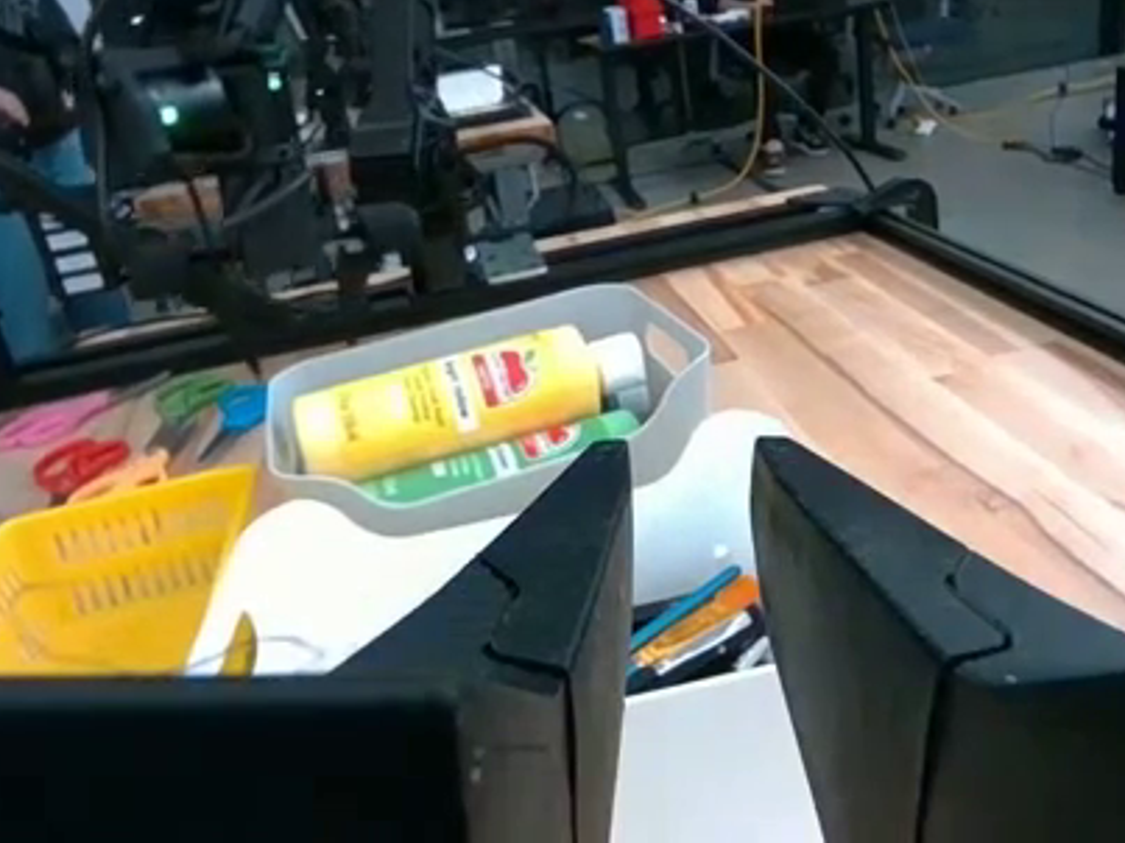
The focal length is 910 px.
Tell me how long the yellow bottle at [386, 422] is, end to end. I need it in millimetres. 163 mm
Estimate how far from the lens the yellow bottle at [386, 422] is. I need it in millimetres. 397 mm
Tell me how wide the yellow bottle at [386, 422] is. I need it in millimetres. 44 mm
